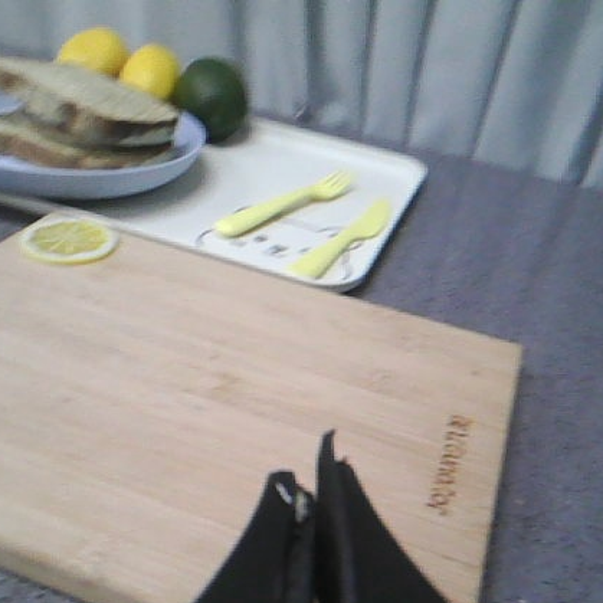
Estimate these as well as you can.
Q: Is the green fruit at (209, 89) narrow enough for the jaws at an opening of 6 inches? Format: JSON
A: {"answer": true}
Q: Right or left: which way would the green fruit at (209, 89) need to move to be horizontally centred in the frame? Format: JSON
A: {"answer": "right"}
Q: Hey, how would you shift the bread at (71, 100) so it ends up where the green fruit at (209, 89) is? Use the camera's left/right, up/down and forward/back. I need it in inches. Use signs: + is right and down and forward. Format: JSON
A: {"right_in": 3.3, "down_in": -2.0, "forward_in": 4.9}
